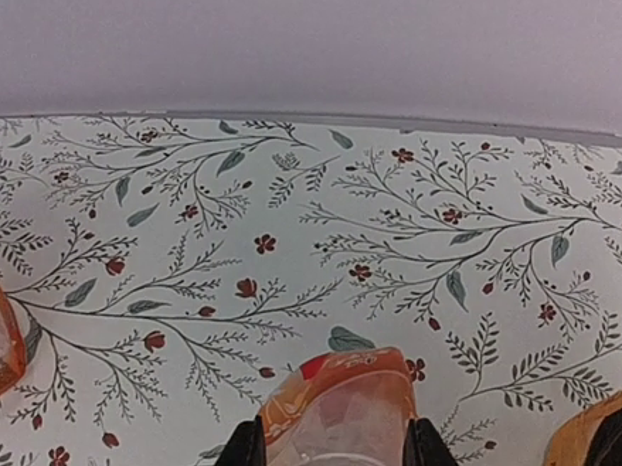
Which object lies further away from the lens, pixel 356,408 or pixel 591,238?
pixel 591,238
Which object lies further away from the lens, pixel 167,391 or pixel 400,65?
pixel 400,65
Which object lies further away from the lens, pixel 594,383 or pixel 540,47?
pixel 540,47
